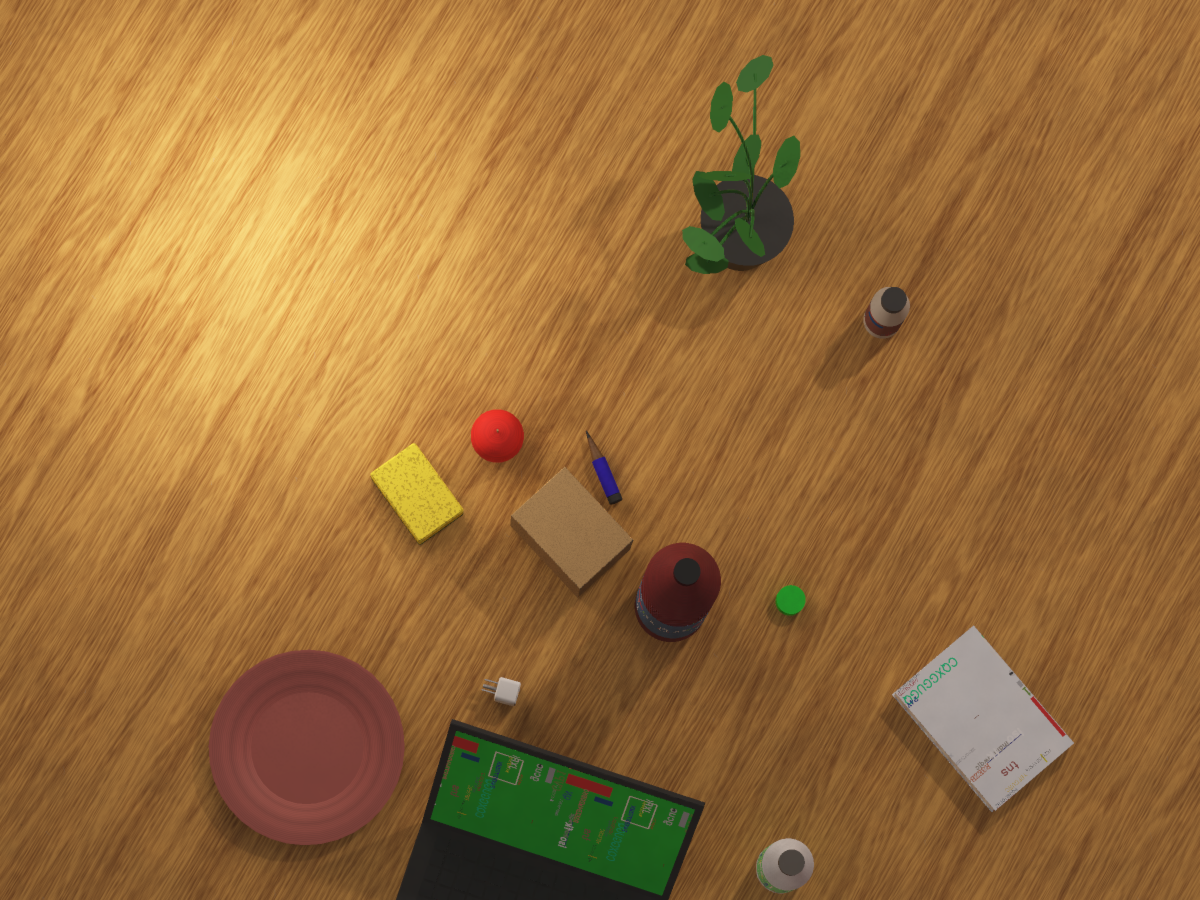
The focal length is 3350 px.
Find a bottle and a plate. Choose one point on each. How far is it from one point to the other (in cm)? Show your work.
Bottle: pixel (784, 866), depth ≈ 388.3 cm
Plate: pixel (306, 747), depth ≈ 402.2 cm
Gap in the image plane ≈ 58.0 cm
Depth gap = 402.2 − 388.3 = 13.9 cm
Distance = √(gap in the image plane² + depth gap²) = √(58.0² + 13.9²) = 59.6 cm
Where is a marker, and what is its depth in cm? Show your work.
Pixel: (604, 473)
Edges: (586, 431), (616, 502)
Span in the image = √((616 − 586)² + (502 − 431)²) = 77 px
Real span ≈ 9.5 cm
Distance = focal length × real span / span in the image = 3350 × 9.5 / 77 = 413.3 cm
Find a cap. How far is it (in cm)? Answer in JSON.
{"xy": [790, 600], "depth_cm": 406.3}
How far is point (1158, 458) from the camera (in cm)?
412.9
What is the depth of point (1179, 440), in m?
4.13
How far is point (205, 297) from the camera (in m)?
4.12
